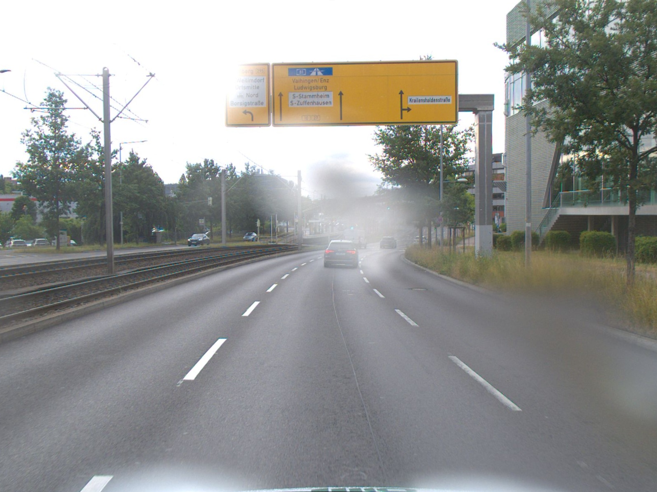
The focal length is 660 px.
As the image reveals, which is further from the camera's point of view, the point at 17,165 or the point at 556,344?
the point at 17,165

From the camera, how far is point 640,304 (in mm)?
11425

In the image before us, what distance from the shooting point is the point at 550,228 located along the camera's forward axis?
42899 mm

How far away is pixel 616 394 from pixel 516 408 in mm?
1352

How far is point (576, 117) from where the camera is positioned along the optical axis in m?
13.1

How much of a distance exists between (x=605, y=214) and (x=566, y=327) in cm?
3689

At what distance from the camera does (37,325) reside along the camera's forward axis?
10.4 meters

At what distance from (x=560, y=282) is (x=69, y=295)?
12.7m

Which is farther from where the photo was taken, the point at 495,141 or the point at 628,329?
the point at 495,141

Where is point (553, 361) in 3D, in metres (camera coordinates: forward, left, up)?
(8.68, -2.95, -1.45)

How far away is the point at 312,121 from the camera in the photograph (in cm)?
2860

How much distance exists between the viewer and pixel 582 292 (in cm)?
1421

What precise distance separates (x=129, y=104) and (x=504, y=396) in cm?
2235

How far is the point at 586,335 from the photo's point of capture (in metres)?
11.2

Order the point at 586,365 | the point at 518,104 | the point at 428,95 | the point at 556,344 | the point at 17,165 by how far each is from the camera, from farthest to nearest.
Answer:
the point at 17,165 > the point at 428,95 > the point at 518,104 > the point at 556,344 > the point at 586,365

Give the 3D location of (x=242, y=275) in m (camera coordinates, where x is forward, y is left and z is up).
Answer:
(25.84, 3.33, -1.09)

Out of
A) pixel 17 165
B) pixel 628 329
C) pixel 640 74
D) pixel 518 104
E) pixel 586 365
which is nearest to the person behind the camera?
pixel 586 365

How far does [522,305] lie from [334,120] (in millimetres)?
14650

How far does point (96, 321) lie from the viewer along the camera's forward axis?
38.4 feet

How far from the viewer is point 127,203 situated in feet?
228

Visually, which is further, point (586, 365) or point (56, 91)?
point (56, 91)

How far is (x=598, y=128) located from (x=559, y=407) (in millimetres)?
7725

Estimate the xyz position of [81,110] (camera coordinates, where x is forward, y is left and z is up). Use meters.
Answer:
(25.65, 9.56, 5.01)
